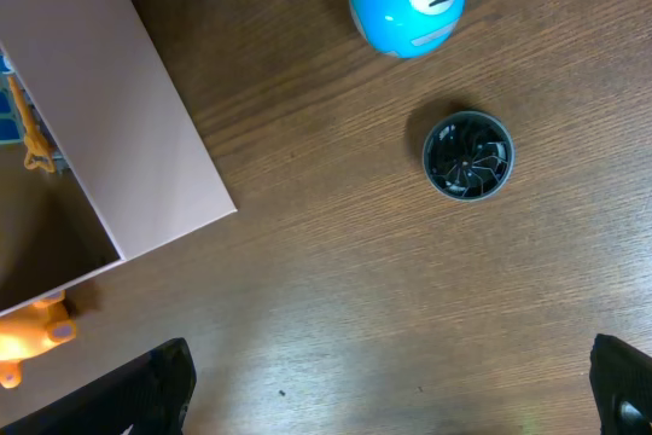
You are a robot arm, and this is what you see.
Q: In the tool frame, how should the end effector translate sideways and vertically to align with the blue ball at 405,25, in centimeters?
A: 1.1 cm to the right; 7.6 cm up.
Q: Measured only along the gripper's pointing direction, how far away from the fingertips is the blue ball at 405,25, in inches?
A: About 5.6 in.
